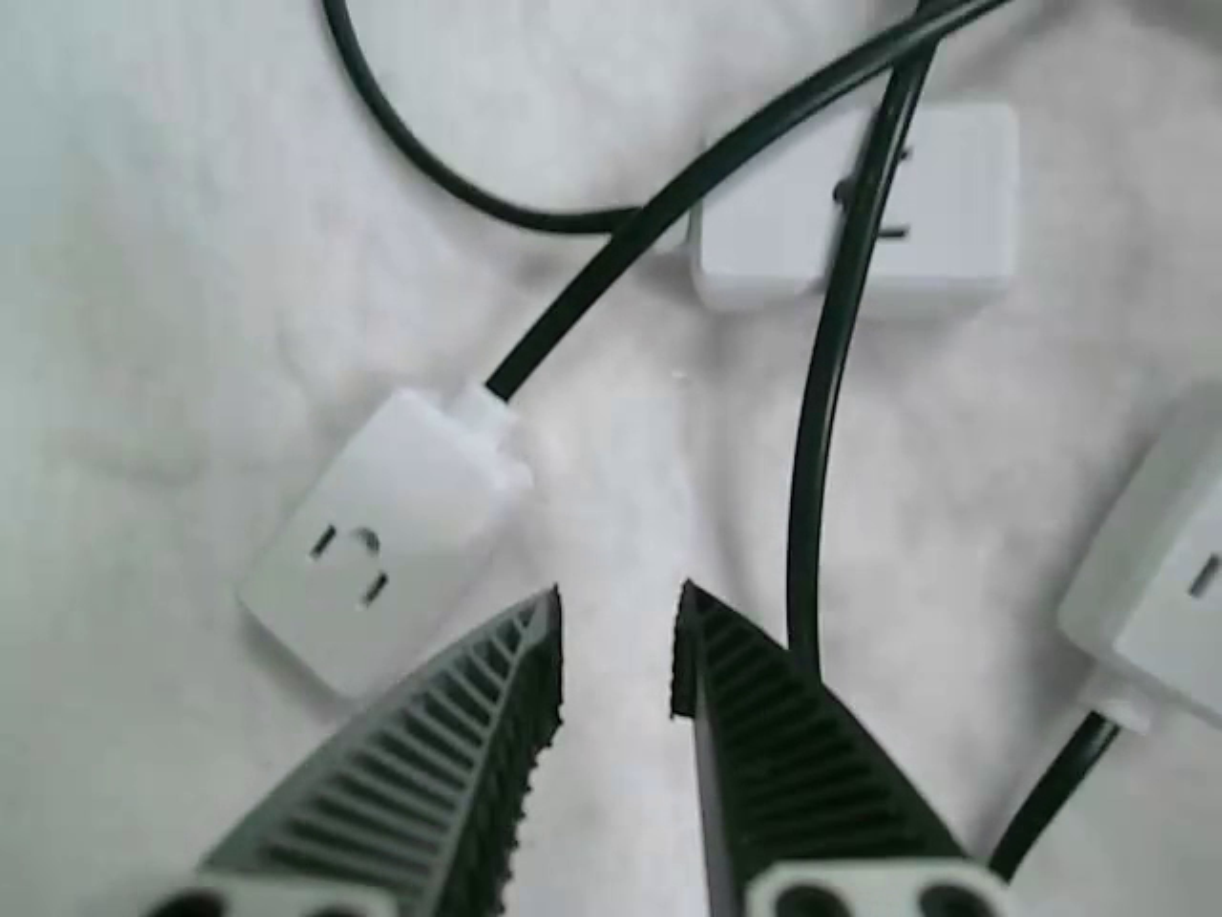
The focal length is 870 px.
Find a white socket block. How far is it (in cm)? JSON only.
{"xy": [405, 516], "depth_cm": 12.9}
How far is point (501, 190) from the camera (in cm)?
14.2
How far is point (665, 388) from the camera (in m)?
0.141
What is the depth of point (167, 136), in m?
0.148
